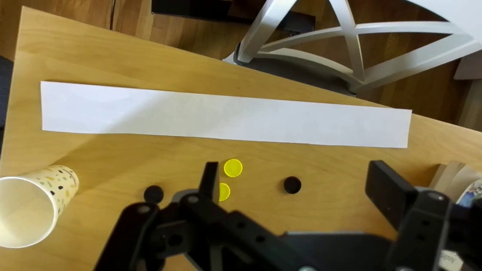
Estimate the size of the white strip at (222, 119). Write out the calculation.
Actual size ~ 63.6 cm
Endpoints: (41, 105), (408, 134)
Apparent size = sqrt((408 - 41)**2 + (134 - 105)**2) = 368 px
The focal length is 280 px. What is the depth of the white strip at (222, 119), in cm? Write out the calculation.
Distance from the camera = focal length * actual size / apparent size = 280 * 63.6 / 368 = 48.4 cm
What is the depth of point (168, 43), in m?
1.10
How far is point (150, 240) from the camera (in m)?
0.10
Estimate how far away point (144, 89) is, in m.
0.44
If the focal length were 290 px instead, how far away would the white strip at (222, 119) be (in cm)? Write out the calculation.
Distance from the camera = focal length * actual size / apparent size = 290 * 63.6 / 368 = 50.1 cm
